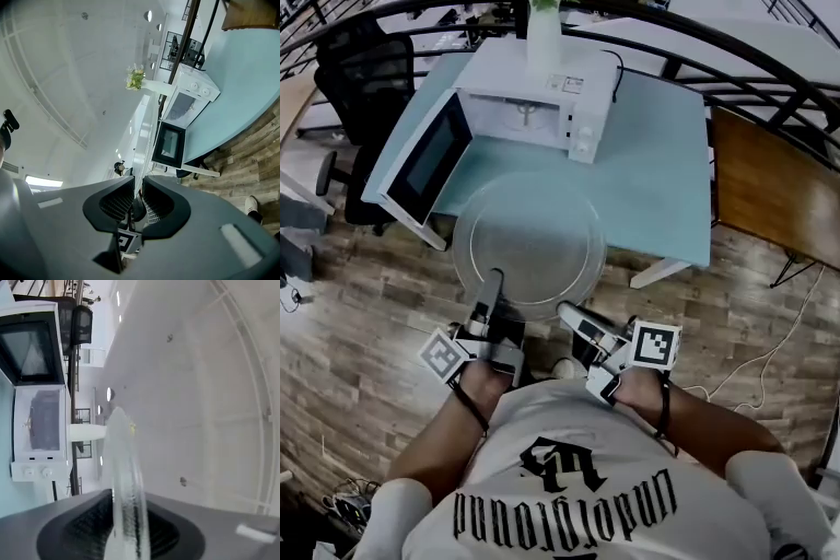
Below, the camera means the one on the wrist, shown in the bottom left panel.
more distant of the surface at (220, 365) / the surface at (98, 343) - The surface at (98, 343).
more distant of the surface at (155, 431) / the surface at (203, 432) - The surface at (155, 431).
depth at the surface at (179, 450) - 339 centimetres.
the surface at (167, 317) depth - 286 centimetres.
